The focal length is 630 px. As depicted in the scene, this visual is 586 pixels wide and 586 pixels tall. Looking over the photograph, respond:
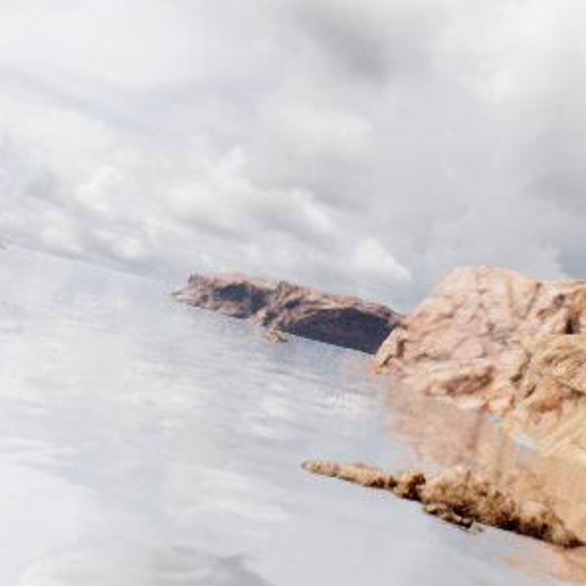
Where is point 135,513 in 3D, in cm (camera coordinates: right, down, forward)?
(-666, 940, 2685)

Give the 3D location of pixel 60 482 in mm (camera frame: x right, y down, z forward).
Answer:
(-10418, 8531, 28449)

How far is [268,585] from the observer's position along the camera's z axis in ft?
76.1

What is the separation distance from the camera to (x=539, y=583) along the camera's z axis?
1187 inches

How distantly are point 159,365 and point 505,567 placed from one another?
45669mm

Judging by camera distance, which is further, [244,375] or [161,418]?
[244,375]

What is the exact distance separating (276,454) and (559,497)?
2433 cm

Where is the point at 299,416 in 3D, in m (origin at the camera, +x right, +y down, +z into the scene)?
(0.65, 11.57, 58.56)

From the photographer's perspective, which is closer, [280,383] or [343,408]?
[343,408]

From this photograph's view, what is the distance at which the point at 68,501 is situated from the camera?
2647 cm

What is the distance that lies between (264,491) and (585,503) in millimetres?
30443

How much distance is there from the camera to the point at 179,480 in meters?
32.6

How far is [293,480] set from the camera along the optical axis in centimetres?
3751

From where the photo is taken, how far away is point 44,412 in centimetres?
3920

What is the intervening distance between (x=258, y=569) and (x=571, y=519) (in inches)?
1149

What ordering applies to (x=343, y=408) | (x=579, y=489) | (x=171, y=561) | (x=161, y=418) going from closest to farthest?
(x=171, y=561) → (x=161, y=418) → (x=579, y=489) → (x=343, y=408)

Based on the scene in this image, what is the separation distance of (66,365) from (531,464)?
45741mm

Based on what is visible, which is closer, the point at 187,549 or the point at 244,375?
the point at 187,549

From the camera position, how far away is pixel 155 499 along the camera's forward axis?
29.0 meters

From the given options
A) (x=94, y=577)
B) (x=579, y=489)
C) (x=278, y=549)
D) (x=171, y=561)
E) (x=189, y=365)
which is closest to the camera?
(x=94, y=577)

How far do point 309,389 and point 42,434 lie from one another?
4751 centimetres

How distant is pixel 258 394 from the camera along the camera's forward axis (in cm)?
6530

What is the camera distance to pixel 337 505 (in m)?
34.6
